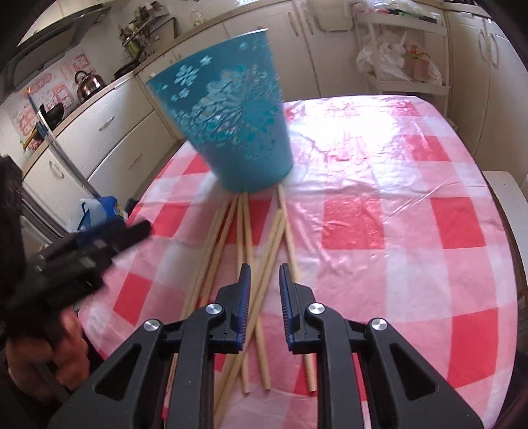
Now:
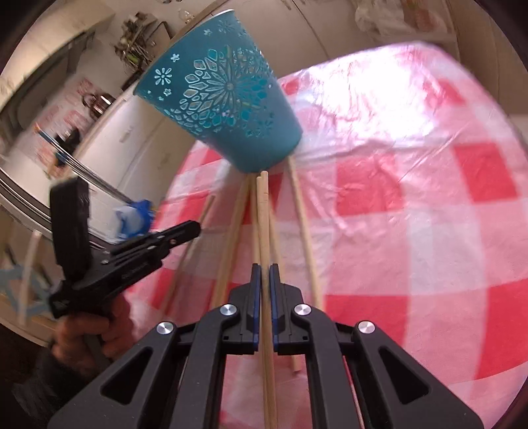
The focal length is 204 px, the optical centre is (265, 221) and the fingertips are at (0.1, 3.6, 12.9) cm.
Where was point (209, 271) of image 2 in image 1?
[184, 284]
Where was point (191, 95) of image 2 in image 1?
[206, 104]
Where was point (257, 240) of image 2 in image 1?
[241, 261]
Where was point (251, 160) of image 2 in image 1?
[241, 181]
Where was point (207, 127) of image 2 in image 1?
[211, 140]
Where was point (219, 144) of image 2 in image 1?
[216, 158]
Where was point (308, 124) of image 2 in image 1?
[299, 156]
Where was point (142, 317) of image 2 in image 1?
[109, 327]
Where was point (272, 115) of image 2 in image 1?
[274, 142]
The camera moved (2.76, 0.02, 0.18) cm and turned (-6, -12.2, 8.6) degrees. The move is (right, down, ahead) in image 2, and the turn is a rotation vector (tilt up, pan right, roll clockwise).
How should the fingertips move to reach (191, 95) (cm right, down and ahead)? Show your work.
Same point in image 1: (206, 104)
Lens distortion: too large to triangulate
Depth by eye ≈ 13.1 cm
Right of the camera ≈ -5.9 cm
Down from the camera ≈ -9.9 cm
Offset = (right, down, depth) - fingertips = (-5.9, -9.9, 13.1) - (0.1, 3.6, 12.9) = (-6.0, -13.5, 0.2) cm
Between the fingers? no
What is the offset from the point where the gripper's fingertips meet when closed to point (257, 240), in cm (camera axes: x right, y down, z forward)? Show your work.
Same point in image 1: (241, 261)
Lens distortion: small
Corrected for the turn = (241, 261) rotated by (6, 12.2, -8.6) degrees = (289, 239)
Shift in x = 289 - 257 = 32 px
Pixels from centre = 289 - 265 = 24 px
Depth = (focal length × move right - pixels from centre × move ahead) / shift = (204 × 2.76 - 24 × 0.18) / 32 = (563.04 - 4.32) / 32 = 558.72 / 32 = 17.5 cm
Right of the camera = (x - centre x) × depth / focal length = (257 - 265) × 17.5 / 204 = -0.7 cm
Down from the camera = (y - centre y) × depth / focal length = (240 - 221) × 17.5 / 204 = 1.6 cm
Offset = (right, down, depth) - fingertips = (-0.7, 1.6, 17.5) - (0.1, 3.6, 12.9) = (-0.8, -2.0, 4.6) cm
Between the fingers? no
